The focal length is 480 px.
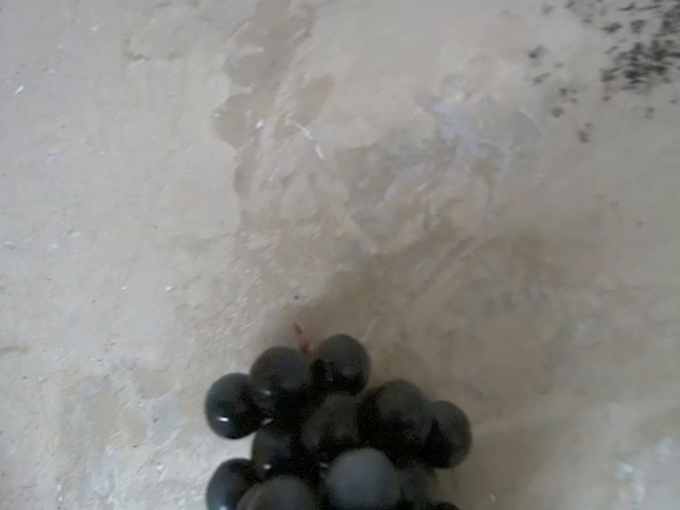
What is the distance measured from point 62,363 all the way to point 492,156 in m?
0.176

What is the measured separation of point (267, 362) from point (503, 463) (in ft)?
0.269

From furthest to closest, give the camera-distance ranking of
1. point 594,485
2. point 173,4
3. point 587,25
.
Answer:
point 173,4
point 587,25
point 594,485

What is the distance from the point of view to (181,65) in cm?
19.7

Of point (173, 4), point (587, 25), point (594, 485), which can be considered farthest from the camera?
point (173, 4)

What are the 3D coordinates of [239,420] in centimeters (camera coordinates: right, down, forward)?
(-2.8, 4.5, 13.7)

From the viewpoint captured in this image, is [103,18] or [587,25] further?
[103,18]

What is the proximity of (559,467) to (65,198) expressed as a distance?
0.670 feet

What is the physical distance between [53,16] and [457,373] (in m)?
0.213

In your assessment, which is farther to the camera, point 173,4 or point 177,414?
point 173,4

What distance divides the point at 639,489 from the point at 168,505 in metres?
0.158

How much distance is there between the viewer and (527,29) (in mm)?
170

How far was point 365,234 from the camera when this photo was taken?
0.561 feet

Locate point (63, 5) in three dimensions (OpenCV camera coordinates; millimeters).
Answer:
(-115, -97, 214)

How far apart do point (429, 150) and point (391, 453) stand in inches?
3.80

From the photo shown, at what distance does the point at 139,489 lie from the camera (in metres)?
0.175

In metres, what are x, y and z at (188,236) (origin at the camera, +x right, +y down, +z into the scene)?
(-0.056, -0.006, 0.186)

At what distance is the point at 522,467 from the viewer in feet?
0.487

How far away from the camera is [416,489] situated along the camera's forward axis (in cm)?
12.3

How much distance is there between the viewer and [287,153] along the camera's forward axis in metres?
0.182

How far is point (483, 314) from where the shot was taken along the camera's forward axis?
158mm

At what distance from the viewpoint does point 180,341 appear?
180 millimetres

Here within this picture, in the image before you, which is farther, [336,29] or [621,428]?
[336,29]
